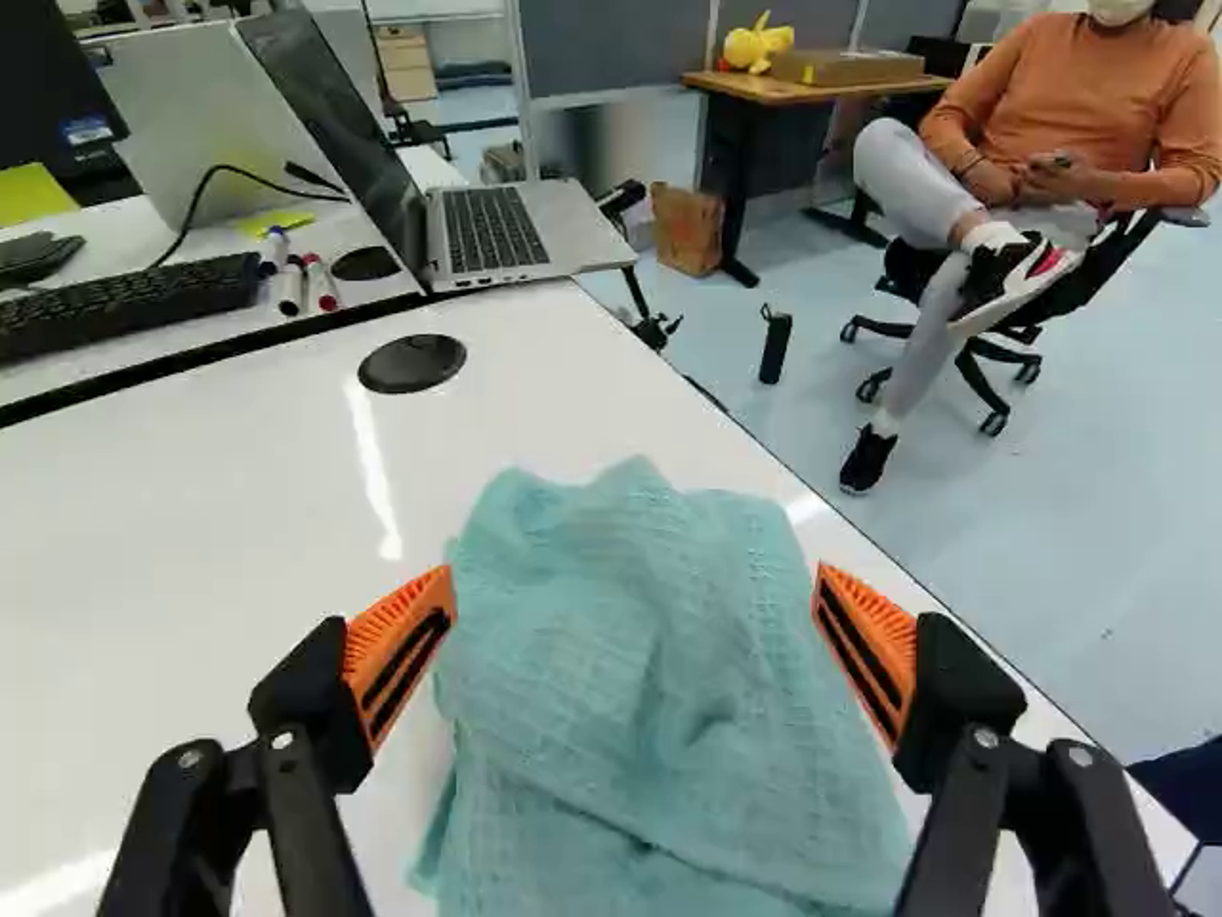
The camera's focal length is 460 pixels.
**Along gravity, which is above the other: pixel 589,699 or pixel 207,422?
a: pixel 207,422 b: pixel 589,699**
b

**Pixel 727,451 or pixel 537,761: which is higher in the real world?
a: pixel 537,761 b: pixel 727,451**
a

